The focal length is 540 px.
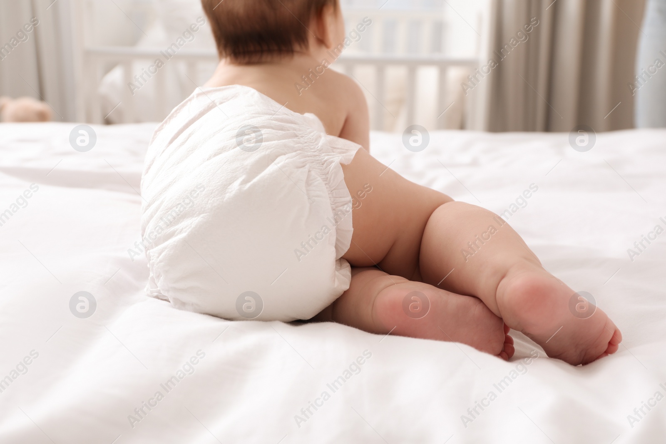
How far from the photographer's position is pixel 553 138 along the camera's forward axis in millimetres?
1565

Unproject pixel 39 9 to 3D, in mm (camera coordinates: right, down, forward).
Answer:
(-1537, -1113, 2822)

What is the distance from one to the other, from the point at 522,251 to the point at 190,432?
1.15 ft

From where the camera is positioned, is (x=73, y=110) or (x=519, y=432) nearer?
(x=519, y=432)

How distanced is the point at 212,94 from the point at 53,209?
1.03 ft

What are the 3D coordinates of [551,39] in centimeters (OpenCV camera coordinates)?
(106, -89, 262)

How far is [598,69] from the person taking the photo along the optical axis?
251 cm

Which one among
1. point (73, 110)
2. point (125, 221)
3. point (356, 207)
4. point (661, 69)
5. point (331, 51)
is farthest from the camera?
point (73, 110)

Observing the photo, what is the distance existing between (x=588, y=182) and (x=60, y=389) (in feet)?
3.36

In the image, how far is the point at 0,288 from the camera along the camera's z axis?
55 centimetres

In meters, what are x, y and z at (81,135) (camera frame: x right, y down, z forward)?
(-0.63, -0.22, 1.34)

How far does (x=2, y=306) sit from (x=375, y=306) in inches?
13.9

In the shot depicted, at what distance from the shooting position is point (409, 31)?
3283 mm

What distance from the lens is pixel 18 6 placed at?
2.79 metres

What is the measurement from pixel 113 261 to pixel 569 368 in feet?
1.71

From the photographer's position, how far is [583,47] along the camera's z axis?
2.59 meters

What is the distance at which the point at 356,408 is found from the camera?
39cm

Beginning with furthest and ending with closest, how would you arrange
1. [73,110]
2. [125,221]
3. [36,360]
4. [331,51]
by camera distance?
[73,110] > [331,51] > [125,221] > [36,360]

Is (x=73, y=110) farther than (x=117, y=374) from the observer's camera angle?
Yes

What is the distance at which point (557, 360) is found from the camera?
49 centimetres

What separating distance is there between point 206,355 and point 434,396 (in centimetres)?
19

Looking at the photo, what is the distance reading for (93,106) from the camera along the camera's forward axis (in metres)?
2.41

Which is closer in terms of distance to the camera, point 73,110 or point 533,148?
point 533,148
